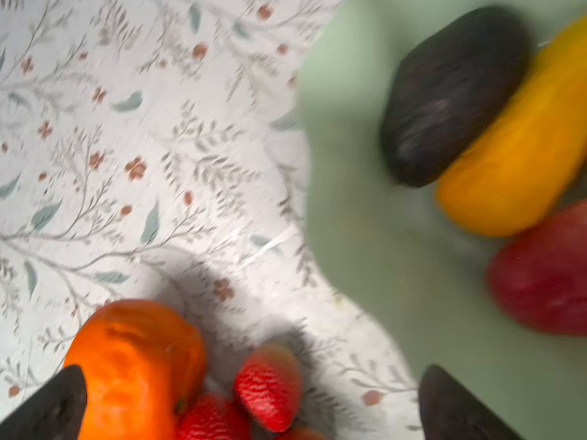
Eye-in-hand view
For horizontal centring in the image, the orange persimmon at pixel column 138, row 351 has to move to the right.
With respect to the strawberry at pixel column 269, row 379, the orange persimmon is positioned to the left in the frame.
